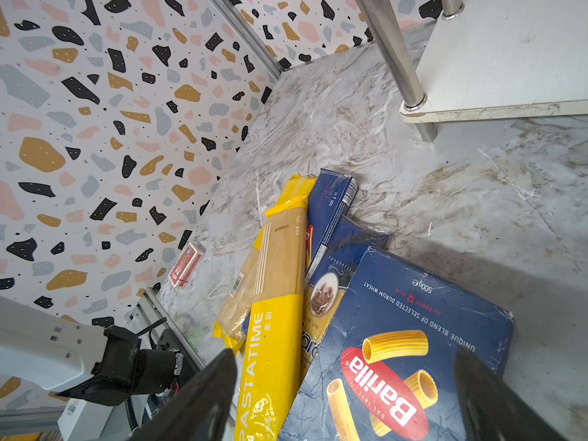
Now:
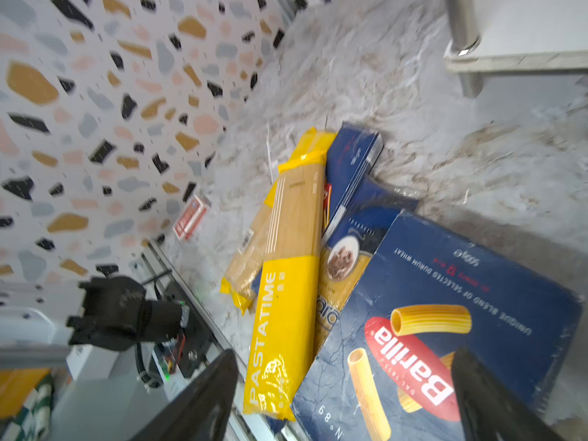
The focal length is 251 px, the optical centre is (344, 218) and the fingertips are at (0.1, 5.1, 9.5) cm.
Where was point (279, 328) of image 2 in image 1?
[266, 366]
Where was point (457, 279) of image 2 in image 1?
[415, 306]
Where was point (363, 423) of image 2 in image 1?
out of view
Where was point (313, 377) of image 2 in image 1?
[296, 411]
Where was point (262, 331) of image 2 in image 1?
[251, 372]
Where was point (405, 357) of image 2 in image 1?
[375, 383]
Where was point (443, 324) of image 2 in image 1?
[405, 349]
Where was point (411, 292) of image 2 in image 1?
[379, 321]
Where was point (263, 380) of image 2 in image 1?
[251, 420]
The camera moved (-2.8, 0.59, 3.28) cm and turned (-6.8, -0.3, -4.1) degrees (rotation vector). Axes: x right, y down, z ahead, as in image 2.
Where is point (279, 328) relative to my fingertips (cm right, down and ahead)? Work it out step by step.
Match in image 1: (266, 366)
Lens distortion: small
Corrected for the turn = (266, 366) rotated by (6.8, 0.3, 4.1) degrees = (263, 323)
Shift in x = 263 - 279 = -16 px
Pixels from centre = 263 - 344 = -81 px
Depth = (focal length × move right - pixels from centre × move ahead) / shift = (251 × (-2.8) - (-81) × 3.28) / (-16) = (-702.8 - (-265.68)) / (-16) = -437.12 / (-16) = 27.3 cm
Right of the camera ≈ -7.1 cm
Down from the camera ≈ 11.1 cm
From the fingertips = (right, down, depth) - fingertips = (-7.1, 11.1, 27.3) - (0.1, 5.1, 9.5) = (-7.2, 6.0, 17.8) cm
Between the fingers? no
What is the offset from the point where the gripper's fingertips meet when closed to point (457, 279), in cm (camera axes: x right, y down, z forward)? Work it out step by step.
Match in image 1: (415, 306)
Lens distortion: small
Corrected for the turn = (415, 306) rotated by (6.8, 0.3, 4.1) degrees = (409, 279)
Shift in x = 409 - 457 = -48 px
Pixels from centre = 409 - 344 = 65 px
Depth = (focal length × move right - pixels from centre × move ahead) / shift = (251 × (-2.8) - 65 × 3.28) / (-48) = (-702.8 - 213.2) / (-48) = -916 / (-48) = 19.1 cm
Right of the camera ≈ 8.6 cm
Down from the camera ≈ 4.3 cm
From the fingertips = (right, down, depth) - fingertips = (8.6, 4.3, 19.1) - (0.1, 5.1, 9.5) = (8.5, -0.8, 9.6) cm
Between the fingers? no
